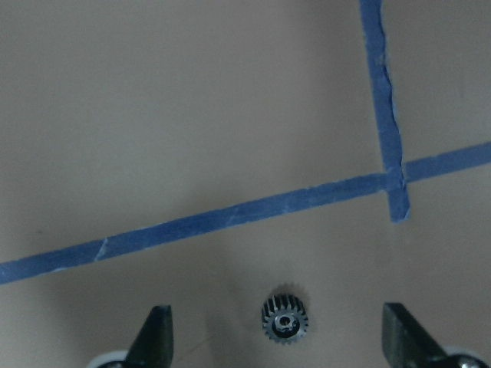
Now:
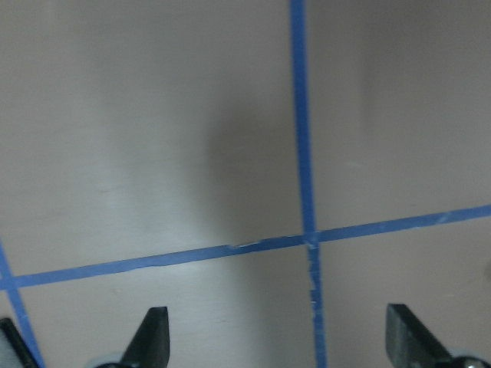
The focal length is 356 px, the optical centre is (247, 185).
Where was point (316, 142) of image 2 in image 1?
out of view
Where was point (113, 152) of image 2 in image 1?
out of view
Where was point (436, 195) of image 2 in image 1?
[82, 212]
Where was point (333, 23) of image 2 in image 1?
out of view
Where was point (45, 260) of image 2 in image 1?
out of view
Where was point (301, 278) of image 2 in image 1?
out of view
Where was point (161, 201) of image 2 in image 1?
out of view
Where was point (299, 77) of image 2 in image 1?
out of view
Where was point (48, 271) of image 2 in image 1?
out of view
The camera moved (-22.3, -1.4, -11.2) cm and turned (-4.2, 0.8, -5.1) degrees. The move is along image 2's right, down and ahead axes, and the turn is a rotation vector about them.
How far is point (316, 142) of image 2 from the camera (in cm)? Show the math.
In image 1: out of view, so can't triangulate
Estimated depth ≈ 25.8 cm
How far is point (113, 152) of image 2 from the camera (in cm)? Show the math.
In image 1: out of view, so can't triangulate
Estimated depth ≈ 25.5 cm
